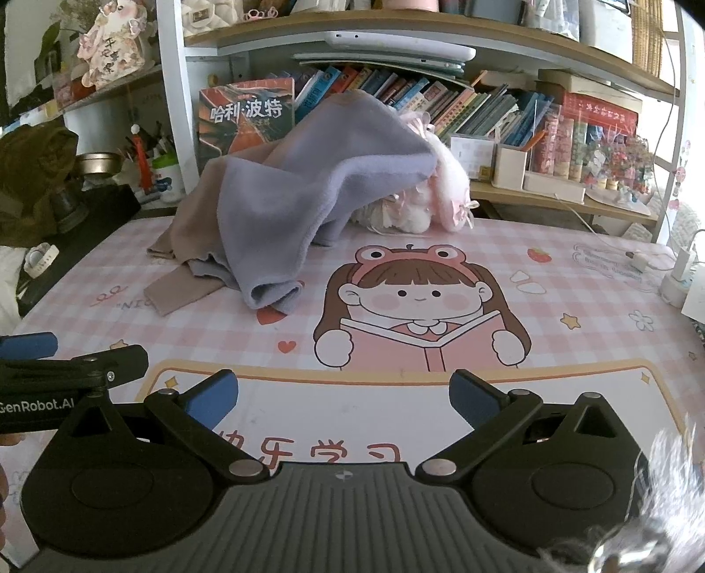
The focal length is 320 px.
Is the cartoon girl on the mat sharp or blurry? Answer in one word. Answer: Sharp
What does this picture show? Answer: It shows a gripper in front of a desk with a cartoon-printed pink mat, a crumpled cloth and shelves full of books.
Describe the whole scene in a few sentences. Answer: A black gripper reaches over a desk covered with a pink checked mat that has a cartoon girl reading a book on it. A crumpled grayish-purple and brown cloth lies toward the back of the desk, partly covering a pink and white fluffy item. Behind it are shelves filled with books, boxes and small decorations.
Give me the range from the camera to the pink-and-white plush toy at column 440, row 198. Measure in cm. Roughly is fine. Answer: 41 centimeters
